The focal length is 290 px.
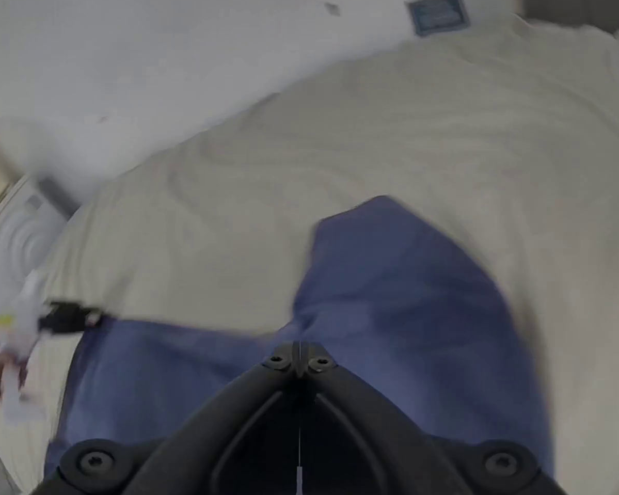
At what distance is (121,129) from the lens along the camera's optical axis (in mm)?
970

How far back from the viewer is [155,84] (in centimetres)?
83.9

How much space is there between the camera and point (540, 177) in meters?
0.244

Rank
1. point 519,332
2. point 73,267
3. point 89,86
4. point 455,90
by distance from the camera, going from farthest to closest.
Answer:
point 89,86, point 73,267, point 455,90, point 519,332

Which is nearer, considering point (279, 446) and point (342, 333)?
point (279, 446)

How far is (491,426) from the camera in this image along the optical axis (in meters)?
0.154

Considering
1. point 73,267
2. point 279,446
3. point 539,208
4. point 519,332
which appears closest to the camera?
point 279,446

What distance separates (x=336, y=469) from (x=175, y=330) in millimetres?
348

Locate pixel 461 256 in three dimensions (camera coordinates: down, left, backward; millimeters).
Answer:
(11, -139, -246)

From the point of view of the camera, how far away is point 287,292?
319 millimetres

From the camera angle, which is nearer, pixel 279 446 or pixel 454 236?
pixel 279 446

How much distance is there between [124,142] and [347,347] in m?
1.233

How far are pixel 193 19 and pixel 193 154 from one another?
447 millimetres

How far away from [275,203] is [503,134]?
33.2cm

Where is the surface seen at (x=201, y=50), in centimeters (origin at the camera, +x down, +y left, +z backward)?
(-63.0, 35.0, -75.7)

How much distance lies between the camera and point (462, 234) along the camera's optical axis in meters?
0.259

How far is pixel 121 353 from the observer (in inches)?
14.48

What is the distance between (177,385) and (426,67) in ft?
2.303

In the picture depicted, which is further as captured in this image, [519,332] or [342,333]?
[342,333]

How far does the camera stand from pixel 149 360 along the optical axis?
33.9 cm

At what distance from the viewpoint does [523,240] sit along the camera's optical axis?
0.223m

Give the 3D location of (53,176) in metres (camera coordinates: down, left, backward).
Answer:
(-0.342, 1.384, -1.152)

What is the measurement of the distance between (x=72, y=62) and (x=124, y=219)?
74.5 cm
